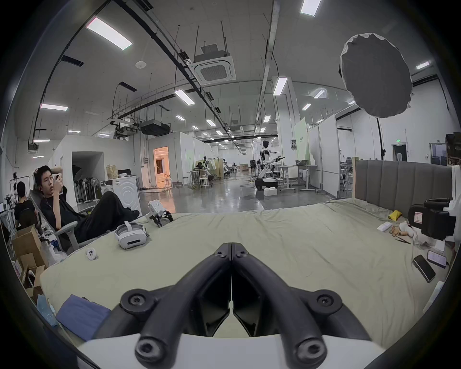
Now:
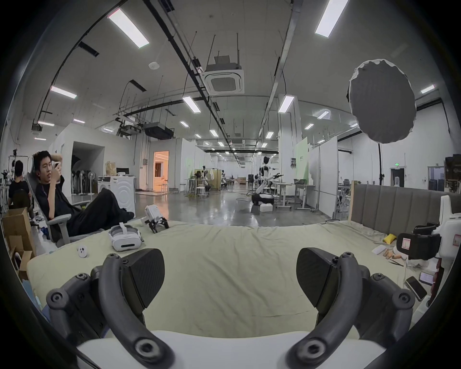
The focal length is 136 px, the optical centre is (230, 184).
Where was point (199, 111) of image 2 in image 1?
[192, 103]
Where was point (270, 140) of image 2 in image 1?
[269, 124]
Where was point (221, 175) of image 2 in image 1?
[223, 164]
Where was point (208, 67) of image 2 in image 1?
[196, 58]
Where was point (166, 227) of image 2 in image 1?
[171, 220]
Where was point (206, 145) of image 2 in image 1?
[204, 136]
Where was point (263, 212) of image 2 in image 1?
[268, 197]
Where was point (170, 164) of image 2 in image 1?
[170, 159]
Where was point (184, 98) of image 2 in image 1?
[176, 92]
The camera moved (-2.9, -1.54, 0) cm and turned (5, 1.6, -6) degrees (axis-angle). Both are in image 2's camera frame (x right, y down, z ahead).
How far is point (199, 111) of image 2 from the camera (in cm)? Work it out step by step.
Match in image 1: (192, 103)
Lens distortion: too large to triangulate
Depth: about 465.8 cm
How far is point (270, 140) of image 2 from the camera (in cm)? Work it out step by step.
Match in image 1: (269, 124)
Lens distortion: too large to triangulate
Depth: about 712.9 cm
